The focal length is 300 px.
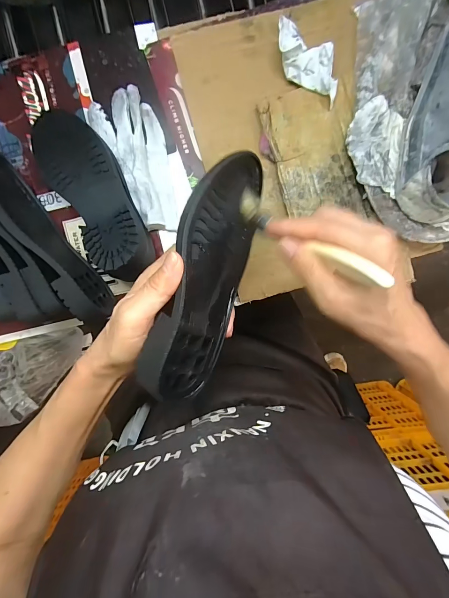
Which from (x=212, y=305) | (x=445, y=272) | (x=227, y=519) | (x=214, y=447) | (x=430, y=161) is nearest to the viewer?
(x=227, y=519)

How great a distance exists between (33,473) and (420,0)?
59.4cm

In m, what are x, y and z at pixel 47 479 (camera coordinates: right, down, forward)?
(-0.152, 0.155, 0.258)

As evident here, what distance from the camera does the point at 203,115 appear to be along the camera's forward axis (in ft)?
1.177

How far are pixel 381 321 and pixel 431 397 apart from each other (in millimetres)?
94

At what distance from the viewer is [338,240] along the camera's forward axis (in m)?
0.209

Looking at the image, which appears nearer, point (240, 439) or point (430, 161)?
point (240, 439)

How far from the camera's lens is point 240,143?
14.08 inches

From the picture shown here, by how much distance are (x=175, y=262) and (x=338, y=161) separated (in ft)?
0.866

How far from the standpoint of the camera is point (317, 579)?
14.2 cm

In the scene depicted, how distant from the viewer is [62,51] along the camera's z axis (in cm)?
36.3

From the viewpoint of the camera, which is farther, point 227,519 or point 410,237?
point 410,237

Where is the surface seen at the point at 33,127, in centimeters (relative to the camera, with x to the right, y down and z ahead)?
(-23.6, -21.2, 37.3)

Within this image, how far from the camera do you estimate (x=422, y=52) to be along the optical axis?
344 mm

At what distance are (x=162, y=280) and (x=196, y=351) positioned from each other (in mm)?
64

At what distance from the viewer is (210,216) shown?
0.792ft

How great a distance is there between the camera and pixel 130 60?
361 mm

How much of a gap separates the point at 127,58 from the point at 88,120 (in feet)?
0.288

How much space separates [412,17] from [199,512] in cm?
49.6

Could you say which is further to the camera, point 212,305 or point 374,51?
point 374,51

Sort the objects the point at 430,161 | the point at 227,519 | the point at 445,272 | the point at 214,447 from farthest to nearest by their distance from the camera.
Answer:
the point at 445,272
the point at 430,161
the point at 214,447
the point at 227,519

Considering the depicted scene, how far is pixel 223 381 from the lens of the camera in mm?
348

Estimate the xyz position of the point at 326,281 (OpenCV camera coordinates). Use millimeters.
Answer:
(74, -12, 219)
